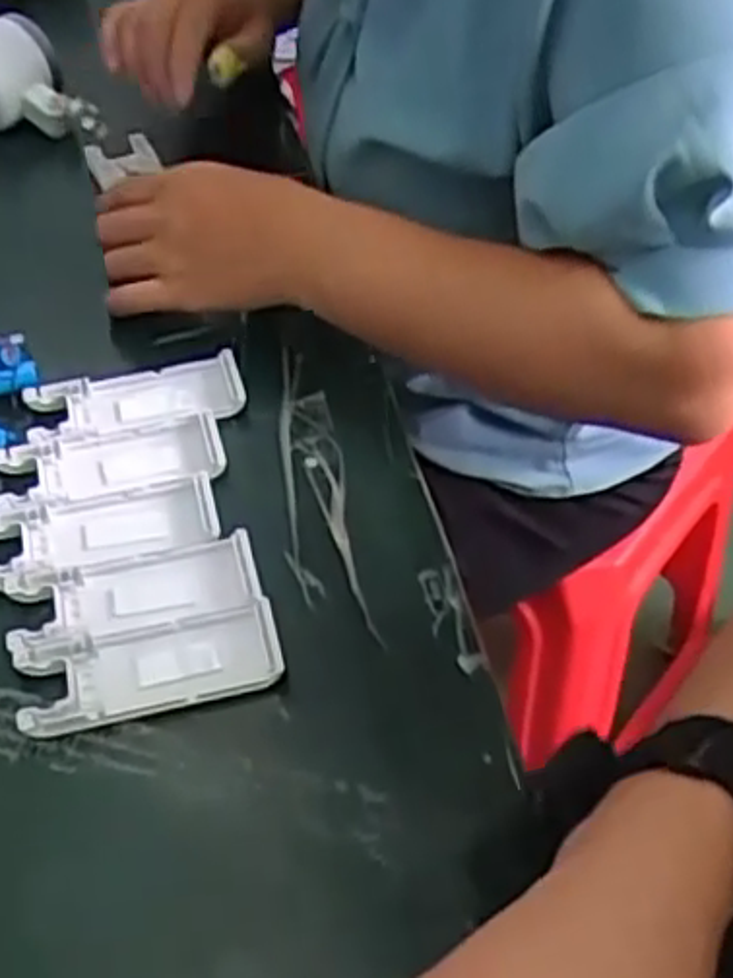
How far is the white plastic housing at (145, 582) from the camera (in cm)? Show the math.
Edge pixels: (55, 618), (255, 563)
Actual span ≈ 8.8 cm
Span in the image = √((255 - 55)² + (618 - 563)²) = 207 px
Focal length ≈ 1130 px
Distance = focal length · actual span / span in the image = 1130 · 8.8 / 207 = 48.0 cm
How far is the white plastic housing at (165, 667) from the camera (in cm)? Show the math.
Edge pixels: (16, 716), (282, 648)
Actual span ≈ 11.1 cm
Span in the image = √((282 - 16)² + (716 - 648)²) = 275 px
Distance = focal length · actual span / span in the image = 1130 · 11.1 / 275 = 45.6 cm
